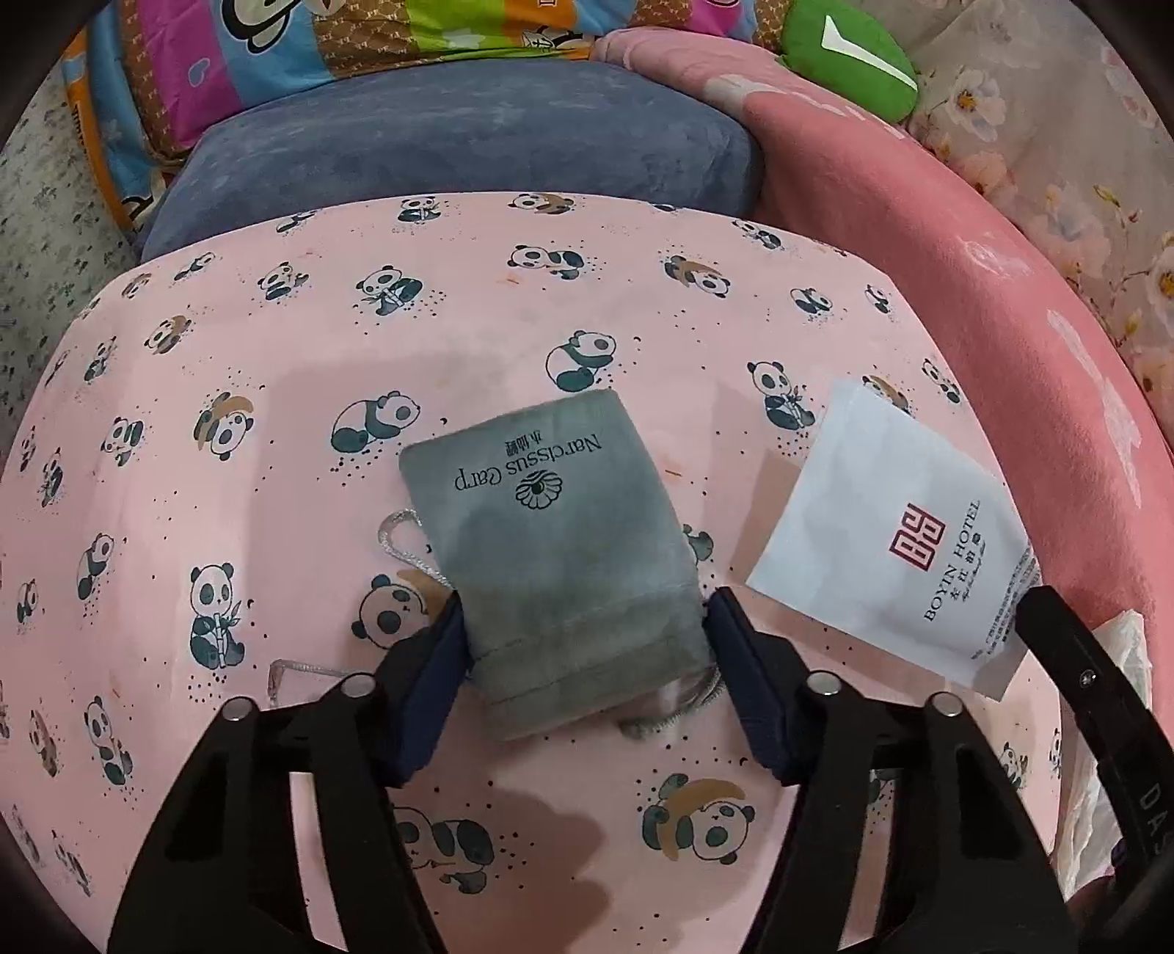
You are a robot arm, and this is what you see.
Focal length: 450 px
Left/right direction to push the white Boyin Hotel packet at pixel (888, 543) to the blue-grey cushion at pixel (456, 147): left.
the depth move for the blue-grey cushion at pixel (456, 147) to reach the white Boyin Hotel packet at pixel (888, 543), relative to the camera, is closer
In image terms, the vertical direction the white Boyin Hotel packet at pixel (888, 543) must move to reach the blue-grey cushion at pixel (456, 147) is up.
